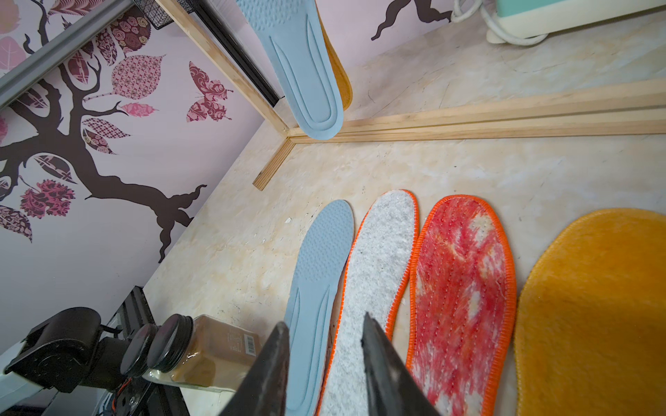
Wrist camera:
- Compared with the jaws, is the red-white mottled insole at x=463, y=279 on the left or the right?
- right
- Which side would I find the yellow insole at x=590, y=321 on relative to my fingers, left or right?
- right
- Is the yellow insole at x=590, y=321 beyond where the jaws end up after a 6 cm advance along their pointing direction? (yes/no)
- no
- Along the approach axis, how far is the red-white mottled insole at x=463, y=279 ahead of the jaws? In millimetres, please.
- 81 mm
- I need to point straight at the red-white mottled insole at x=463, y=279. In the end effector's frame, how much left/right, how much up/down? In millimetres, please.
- right 112 mm, then down 51 mm
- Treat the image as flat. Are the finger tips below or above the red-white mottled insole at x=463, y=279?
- below
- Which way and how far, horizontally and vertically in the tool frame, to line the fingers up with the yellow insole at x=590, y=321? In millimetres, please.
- right 157 mm, then down 34 mm
